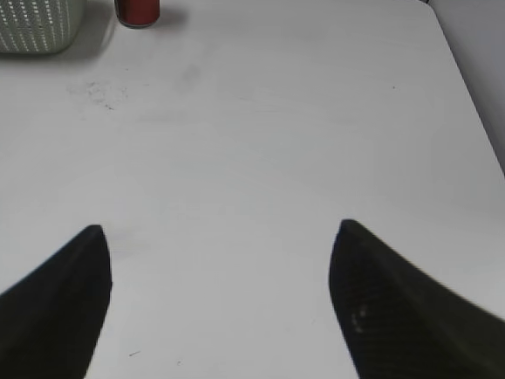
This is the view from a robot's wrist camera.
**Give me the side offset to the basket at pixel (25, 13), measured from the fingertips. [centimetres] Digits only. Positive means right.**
-19

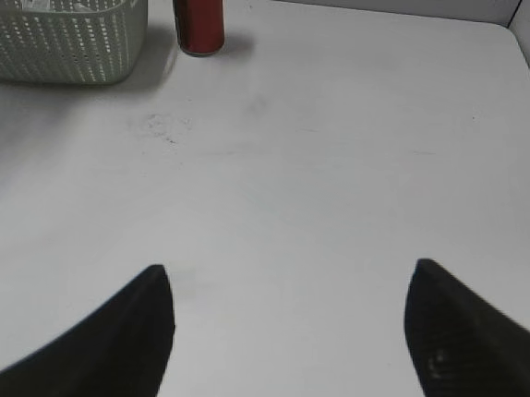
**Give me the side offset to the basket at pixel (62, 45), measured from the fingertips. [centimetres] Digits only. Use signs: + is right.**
-21

